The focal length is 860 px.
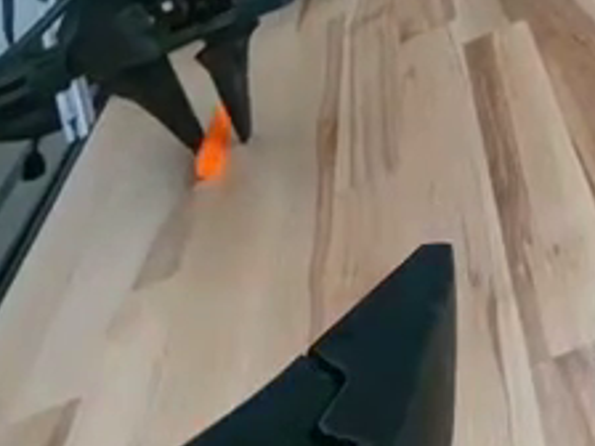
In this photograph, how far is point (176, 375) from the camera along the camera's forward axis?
432mm

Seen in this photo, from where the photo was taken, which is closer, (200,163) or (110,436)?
(110,436)

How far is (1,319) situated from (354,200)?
23.5 centimetres

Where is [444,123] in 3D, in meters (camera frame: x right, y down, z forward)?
(0.084, -0.056, 0.482)

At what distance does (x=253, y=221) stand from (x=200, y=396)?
0.12 metres

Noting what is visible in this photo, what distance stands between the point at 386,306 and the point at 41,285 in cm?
51.7

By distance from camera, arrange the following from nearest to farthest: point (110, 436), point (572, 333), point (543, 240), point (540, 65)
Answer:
point (572, 333) → point (543, 240) → point (110, 436) → point (540, 65)

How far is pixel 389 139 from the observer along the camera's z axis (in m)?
0.50

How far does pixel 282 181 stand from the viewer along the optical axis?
0.52m

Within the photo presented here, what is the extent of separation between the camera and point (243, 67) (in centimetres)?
56.3

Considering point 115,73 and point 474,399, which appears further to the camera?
point 115,73

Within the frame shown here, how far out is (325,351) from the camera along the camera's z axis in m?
0.08

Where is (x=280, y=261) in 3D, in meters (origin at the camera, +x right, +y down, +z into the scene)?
(-0.007, 0.019, 0.461)

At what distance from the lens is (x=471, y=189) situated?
0.42 metres

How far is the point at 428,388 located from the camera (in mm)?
78

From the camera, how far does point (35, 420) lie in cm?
46.4

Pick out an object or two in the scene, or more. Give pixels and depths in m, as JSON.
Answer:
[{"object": "marker", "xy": [211, 147], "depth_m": 0.591}]
